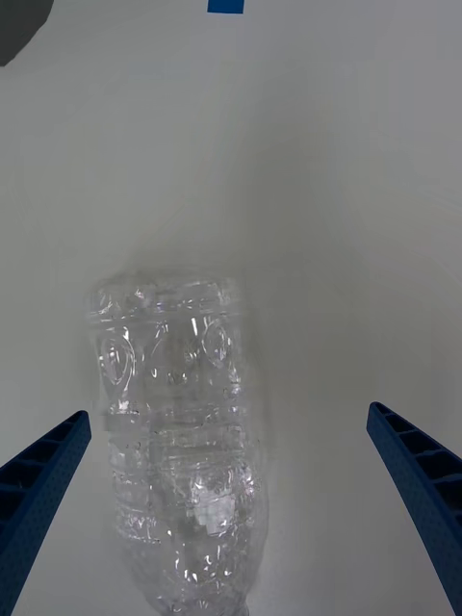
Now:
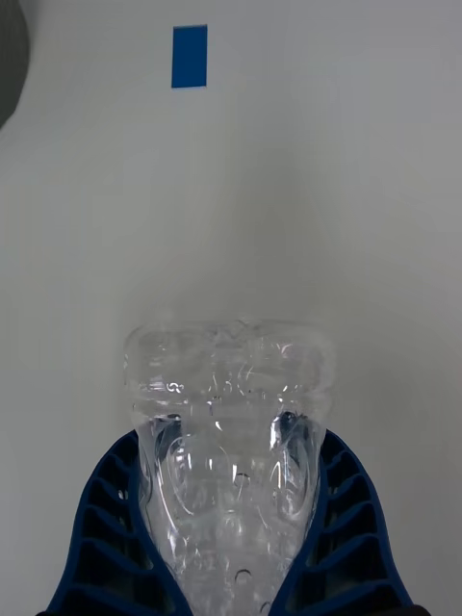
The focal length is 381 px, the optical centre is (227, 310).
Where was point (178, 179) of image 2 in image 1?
[208, 109]
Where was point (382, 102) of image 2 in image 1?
[419, 49]
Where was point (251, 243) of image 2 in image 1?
[273, 181]
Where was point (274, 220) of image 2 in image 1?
[298, 160]
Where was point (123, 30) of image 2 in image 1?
out of view
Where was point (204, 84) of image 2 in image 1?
[241, 12]
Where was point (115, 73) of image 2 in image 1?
out of view
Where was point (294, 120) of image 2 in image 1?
[328, 60]
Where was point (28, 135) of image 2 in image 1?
[59, 47]
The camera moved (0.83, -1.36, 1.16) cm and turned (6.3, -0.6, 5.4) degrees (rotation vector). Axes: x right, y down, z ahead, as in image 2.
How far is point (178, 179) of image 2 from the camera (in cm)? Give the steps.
Match in image 1: (208, 109)
Lens distortion: small
Corrected for the turn = (208, 109) rotated by (-6.3, 0.6, -5.4) degrees = (197, 162)
Parallax in x = 197 - 178 = 19 px
Pixels from centre = 197 - 227 = -30 px
Depth = (focal length * move right - pixels from centre * move ahead) / parallax = (381 * 0.83 - (-30) * 1.16) / 19 = (316.23 - (-34.8)) / 19 = 351.03 / 19 = 18.5 cm
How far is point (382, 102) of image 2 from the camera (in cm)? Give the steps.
Match in image 1: (419, 49)
Lens distortion: too large to triangulate
Estimated depth ≈ 19.1 cm
